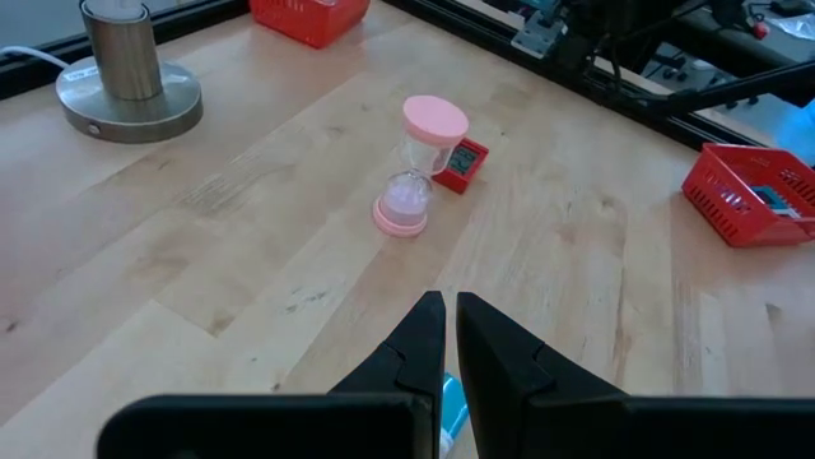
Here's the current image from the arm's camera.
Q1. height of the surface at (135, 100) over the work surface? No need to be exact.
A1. Its height is 2 cm.

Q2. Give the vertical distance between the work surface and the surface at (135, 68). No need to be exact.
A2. Its height is 4 cm.

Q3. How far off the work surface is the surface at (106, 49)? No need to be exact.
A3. Its height is 6 cm.

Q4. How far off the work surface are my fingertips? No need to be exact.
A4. I'd estimate 15 cm.

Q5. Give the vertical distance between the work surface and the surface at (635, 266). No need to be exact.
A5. Its height is 0 cm.

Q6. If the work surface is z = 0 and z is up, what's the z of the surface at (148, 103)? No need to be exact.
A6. It's 2 cm up.

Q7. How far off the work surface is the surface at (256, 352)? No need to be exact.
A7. It's 0 cm up.

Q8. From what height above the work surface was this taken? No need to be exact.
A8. The camera is at 24 cm.

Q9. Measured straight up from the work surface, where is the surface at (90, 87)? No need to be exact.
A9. Its height is 2 cm.

